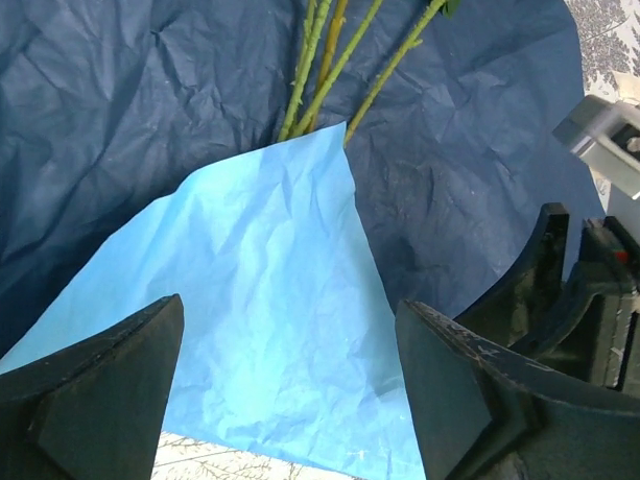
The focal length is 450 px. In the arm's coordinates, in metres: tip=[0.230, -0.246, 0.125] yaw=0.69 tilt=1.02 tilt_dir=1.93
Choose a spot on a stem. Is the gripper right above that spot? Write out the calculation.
Stem: pixel (411, 42)
Spot straight below the gripper: (209, 301)
Offset right in the picture ~ 0.136 m
Offset up in the picture ~ 0.169 m
Picture right, in the arm's axes = (cos(yaw), sin(yaw)) = (cos(0.69), sin(0.69)) = (0.771, 0.637)
Picture up, in the arm's axes = (-sin(yaw), cos(yaw)) = (-0.637, 0.771)
Move = offset right * picture right + offset up * picture up = 0.136 * (0.771, 0.637) + 0.169 * (-0.637, 0.771) = (-0.003, 0.217) m
Target = tip + move = (0.230, -0.246) + (-0.003, 0.217) = (0.227, -0.029) m
Distance to move = sqrt((-0.003)**2 + 0.217**2) = 0.217 m
Lined up (within 0.02 m)? 0.217 >= 0.02, so no
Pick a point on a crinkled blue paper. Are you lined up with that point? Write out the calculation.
Crinkled blue paper: pixel (249, 244)
Spot straight below the gripper: (209, 301)
Offset right in the picture ~ 0.020 m
Offset up in the picture ~ 0.029 m
Picture right, in the arm's axes = (cos(yaw), sin(yaw)) = (cos(0.69), sin(0.69)) = (0.771, 0.637)
Picture up, in the arm's axes = (-sin(yaw), cos(yaw)) = (-0.637, 0.771)
Move = offset right * picture right + offset up * picture up = 0.020 * (0.771, 0.637) + 0.029 * (-0.637, 0.771) = (-0.003, 0.035) m
Target = tip + move = (0.230, -0.246) + (-0.003, 0.035) = (0.227, -0.211) m
Distance to move = sqrt((-0.003)**2 + 0.035**2) = 0.035 m
Lined up (within 0.02 m)? 0.035 >= 0.02, so no
